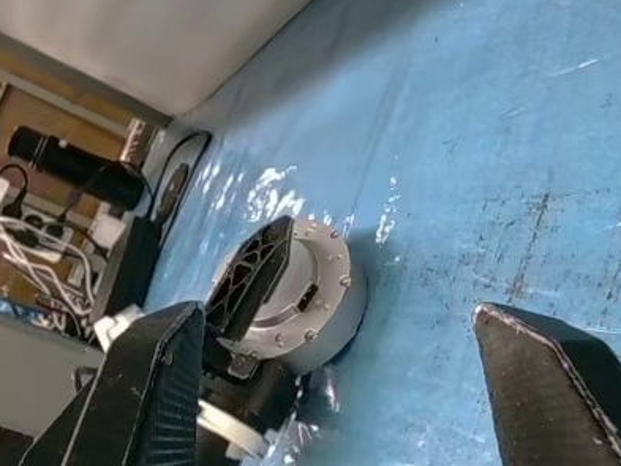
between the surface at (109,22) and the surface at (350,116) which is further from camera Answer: surface at (109,22)
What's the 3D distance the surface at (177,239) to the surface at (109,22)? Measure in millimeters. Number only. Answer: 331
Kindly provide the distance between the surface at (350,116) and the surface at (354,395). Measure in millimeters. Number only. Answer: 247
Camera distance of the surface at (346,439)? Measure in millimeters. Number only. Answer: 314
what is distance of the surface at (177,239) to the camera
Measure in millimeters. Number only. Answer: 819
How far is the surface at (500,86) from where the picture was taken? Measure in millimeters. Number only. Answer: 340
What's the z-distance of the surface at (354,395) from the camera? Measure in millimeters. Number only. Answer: 325
